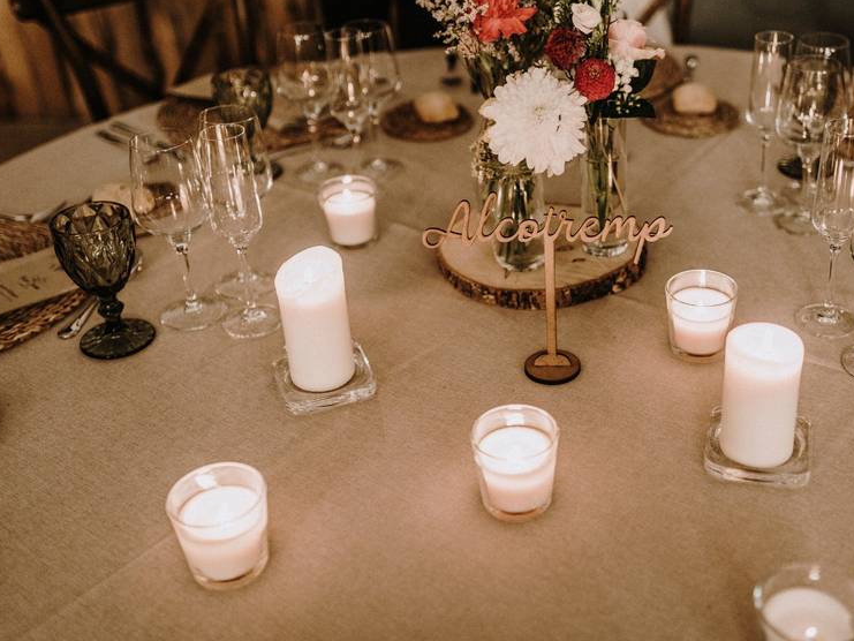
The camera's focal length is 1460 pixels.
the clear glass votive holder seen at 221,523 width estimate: 0.2 feet.
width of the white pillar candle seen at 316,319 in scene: 0.2 feet.
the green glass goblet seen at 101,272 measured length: 0.5 feet.
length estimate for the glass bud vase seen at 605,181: 0.5 feet.
